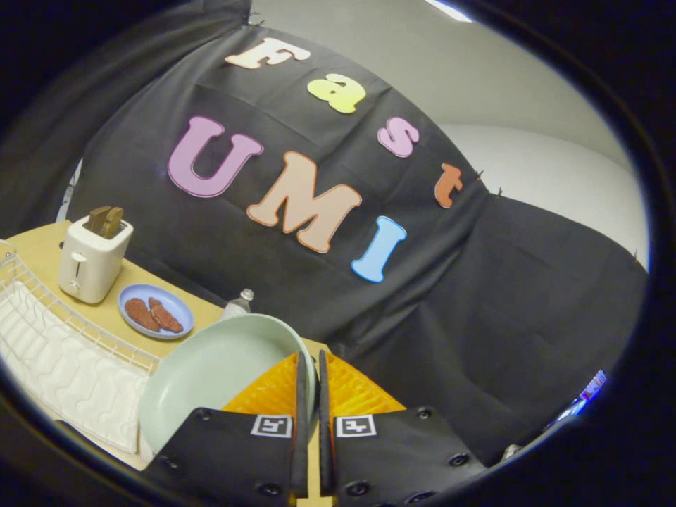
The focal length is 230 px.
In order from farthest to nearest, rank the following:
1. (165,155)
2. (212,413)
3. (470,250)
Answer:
1. (470,250)
2. (165,155)
3. (212,413)

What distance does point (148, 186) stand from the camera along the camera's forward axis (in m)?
0.568

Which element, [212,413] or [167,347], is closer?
[212,413]

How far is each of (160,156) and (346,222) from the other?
2.559 feet

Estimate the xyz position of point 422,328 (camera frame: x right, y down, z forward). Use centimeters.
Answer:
(45.2, 44.0, 109.1)

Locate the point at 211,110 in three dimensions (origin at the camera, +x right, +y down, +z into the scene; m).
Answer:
(-0.448, -0.627, 0.599)

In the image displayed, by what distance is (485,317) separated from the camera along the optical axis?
0.949 metres

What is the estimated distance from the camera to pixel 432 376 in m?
0.919

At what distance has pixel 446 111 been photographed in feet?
7.002

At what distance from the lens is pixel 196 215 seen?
67.3cm

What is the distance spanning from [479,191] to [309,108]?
1.198m

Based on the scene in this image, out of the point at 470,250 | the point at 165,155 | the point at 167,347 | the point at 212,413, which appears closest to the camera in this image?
the point at 212,413

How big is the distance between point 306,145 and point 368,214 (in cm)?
41.2

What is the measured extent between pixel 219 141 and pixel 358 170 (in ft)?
1.832

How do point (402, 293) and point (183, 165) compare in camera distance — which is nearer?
point (183, 165)

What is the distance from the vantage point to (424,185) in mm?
1075

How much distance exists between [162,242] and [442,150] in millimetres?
1452

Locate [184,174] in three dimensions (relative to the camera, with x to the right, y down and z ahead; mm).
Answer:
(-516, -321, 623)

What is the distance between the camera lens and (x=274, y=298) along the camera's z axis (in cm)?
83.7

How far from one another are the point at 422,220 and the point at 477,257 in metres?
0.428

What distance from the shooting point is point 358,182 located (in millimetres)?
908

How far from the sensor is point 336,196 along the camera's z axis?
0.875 meters
